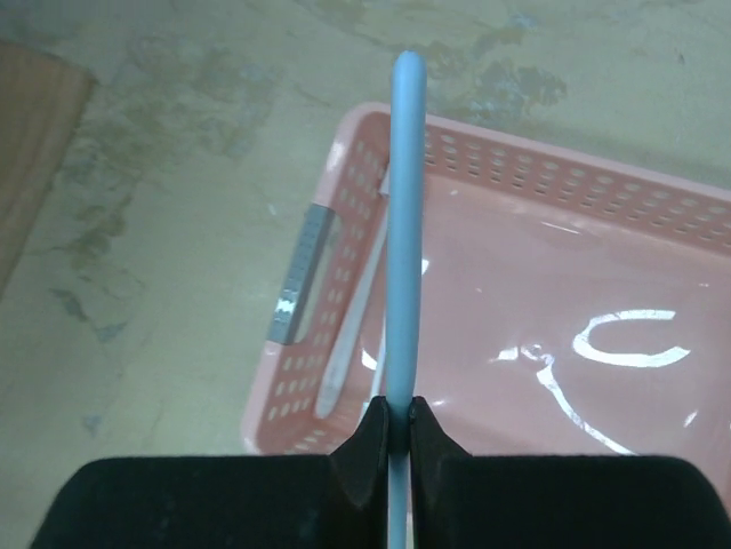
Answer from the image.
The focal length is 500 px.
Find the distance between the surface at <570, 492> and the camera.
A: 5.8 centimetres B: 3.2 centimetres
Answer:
B
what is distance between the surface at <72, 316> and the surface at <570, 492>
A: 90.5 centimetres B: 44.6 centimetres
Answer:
B
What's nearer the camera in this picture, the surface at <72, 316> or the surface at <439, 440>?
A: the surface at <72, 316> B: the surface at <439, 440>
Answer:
B
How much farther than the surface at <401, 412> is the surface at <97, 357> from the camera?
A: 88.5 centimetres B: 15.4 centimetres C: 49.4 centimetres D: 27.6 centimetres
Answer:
D
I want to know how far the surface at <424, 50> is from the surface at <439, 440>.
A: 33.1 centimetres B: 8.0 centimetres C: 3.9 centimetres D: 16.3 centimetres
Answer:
A
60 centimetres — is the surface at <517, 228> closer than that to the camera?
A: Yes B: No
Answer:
A
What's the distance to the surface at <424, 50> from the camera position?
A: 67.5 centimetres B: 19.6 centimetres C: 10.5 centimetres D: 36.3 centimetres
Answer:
D
